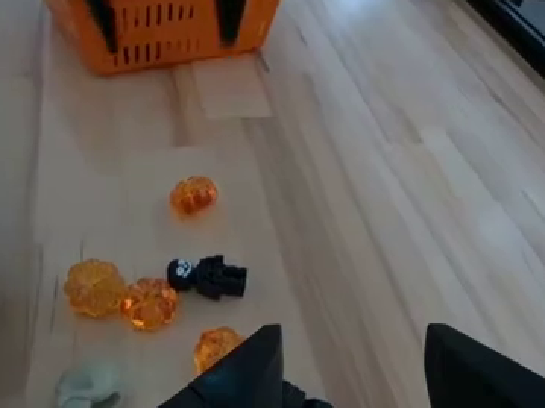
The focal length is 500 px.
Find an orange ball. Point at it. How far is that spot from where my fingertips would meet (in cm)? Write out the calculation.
Where the fingertips would meet: pixel (353, 343), depth ≈ 10.9 cm
Orange ball: pixel (151, 302), depth ≈ 20.3 cm
Forward = object depth - fingertip depth = 20.3 - 10.9 = 9.4 cm
Right of the fingertips ≈ -7.4 cm
Down from the fingertips ≈ -0.1 cm
Distance = sqrt(forward^2 + right^2 + down^2) = sqrt(9.4^2 + (-7.4)^2 + (-0.1)^2) = 12.0 cm
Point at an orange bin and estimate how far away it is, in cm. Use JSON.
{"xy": [164, 12], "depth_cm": 29.7}
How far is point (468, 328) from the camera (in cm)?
23.3
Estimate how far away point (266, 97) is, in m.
0.327
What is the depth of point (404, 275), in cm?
24.7
